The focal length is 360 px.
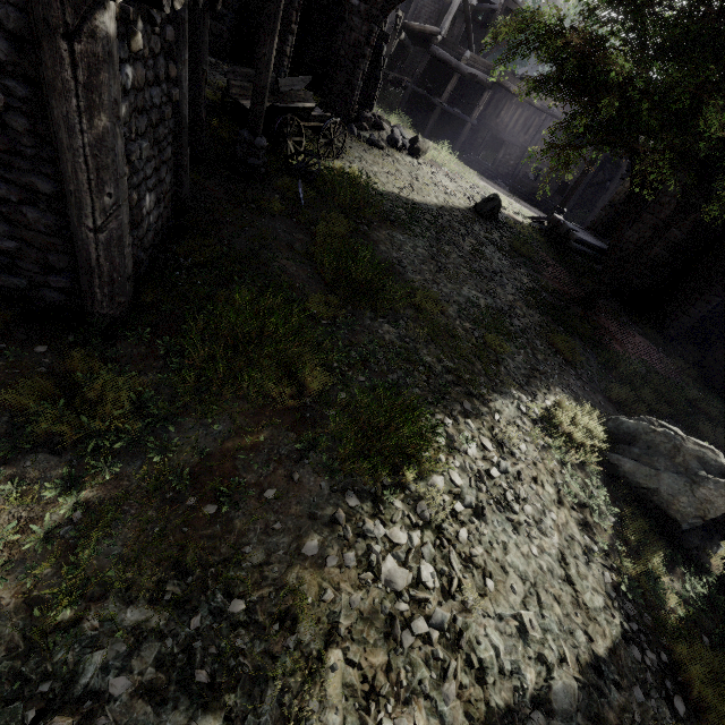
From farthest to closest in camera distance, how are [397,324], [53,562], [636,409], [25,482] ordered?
1. [636,409]
2. [397,324]
3. [25,482]
4. [53,562]

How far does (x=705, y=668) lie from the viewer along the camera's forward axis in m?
4.11

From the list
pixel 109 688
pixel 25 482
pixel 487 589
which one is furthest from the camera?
pixel 487 589

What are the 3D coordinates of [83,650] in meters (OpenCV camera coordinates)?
(-2.07, 2.14, 2.69)

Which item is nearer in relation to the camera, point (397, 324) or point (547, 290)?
point (397, 324)

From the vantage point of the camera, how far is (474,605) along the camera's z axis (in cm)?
374

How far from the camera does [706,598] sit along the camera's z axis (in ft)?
16.6

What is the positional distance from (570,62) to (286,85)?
7516 millimetres

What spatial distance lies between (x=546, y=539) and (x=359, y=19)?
1691 centimetres

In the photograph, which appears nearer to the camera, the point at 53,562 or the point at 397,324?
the point at 53,562

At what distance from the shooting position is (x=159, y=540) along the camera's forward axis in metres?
3.21

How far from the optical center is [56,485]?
11.1 ft

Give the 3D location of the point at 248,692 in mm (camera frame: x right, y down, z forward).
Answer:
(-879, 2550, 2799)

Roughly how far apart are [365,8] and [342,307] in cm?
1319

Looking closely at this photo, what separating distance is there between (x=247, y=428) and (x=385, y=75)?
2986 centimetres

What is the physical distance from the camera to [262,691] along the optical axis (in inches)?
111

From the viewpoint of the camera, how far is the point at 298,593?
3.21 metres

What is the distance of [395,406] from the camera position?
4.97 m

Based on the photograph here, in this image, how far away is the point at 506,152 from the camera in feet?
88.8

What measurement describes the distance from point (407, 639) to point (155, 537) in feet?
8.09

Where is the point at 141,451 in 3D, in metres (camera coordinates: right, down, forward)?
(-2.29, 0.92, 3.74)

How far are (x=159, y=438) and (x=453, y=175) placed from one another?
19.8 m

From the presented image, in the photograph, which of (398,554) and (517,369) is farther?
(517,369)
